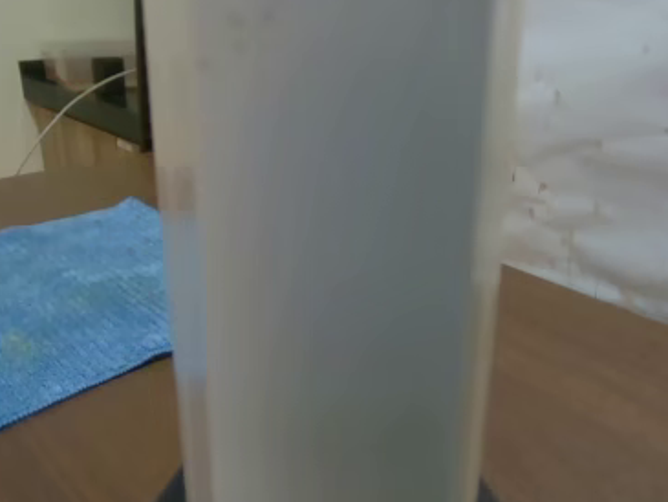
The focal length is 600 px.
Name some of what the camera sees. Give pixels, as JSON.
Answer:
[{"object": "pipette", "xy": [334, 217]}]

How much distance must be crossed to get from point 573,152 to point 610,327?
0.136 metres

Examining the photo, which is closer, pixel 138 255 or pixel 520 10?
pixel 520 10

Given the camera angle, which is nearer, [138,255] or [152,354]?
[152,354]

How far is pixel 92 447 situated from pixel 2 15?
1586 mm

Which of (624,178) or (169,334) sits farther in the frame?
(624,178)

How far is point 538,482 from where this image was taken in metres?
0.305

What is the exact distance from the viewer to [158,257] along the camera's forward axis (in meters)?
0.531

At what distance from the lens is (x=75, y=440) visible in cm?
32.5

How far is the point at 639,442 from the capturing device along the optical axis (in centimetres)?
33.3

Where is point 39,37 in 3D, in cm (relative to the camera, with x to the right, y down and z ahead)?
(-80.5, -58.3, 160.0)

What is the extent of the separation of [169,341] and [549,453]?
248 millimetres

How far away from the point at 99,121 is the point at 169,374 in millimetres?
1077

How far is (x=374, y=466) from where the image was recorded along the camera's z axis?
5.7 cm

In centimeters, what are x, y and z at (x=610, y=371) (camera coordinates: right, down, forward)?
(17.8, 7.7, 39.2)

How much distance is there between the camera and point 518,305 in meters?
0.467

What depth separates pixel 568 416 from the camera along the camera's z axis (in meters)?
0.350

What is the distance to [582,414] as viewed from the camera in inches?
13.87
